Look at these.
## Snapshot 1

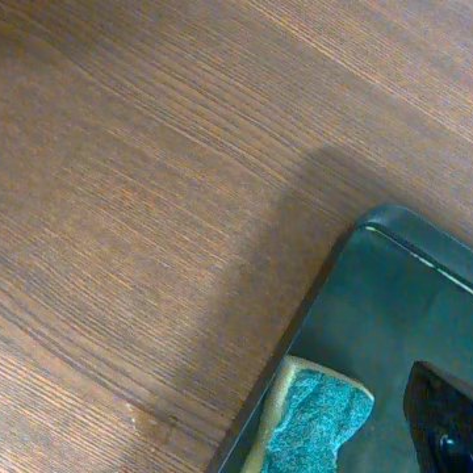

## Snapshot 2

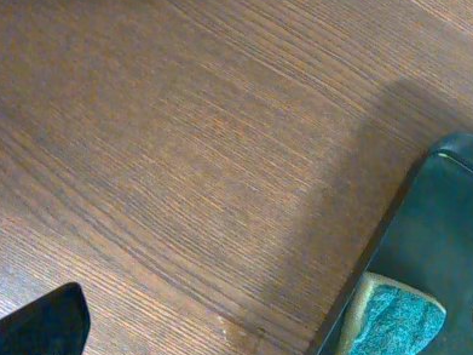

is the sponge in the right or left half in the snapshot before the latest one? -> right
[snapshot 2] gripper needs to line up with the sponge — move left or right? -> right
